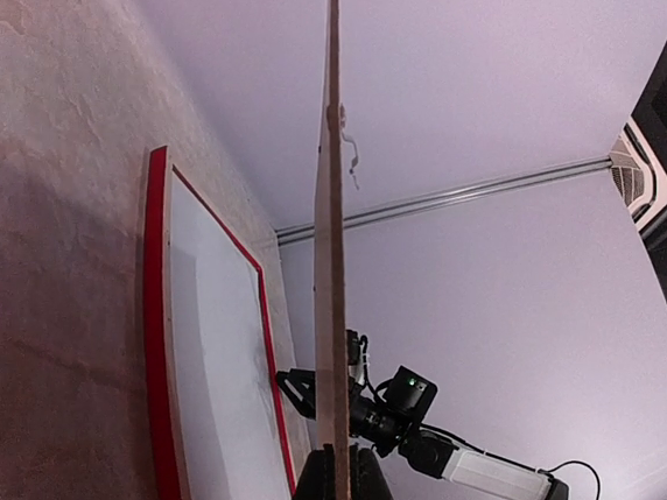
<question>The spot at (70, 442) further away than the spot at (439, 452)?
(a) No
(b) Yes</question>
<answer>a</answer>
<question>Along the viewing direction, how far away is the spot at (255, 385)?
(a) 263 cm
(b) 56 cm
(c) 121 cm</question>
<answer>b</answer>
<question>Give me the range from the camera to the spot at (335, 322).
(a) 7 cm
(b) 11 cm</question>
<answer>a</answer>
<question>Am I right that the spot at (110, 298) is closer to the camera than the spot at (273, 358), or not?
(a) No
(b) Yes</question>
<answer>b</answer>
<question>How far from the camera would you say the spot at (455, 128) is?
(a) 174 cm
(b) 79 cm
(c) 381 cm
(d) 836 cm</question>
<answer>b</answer>
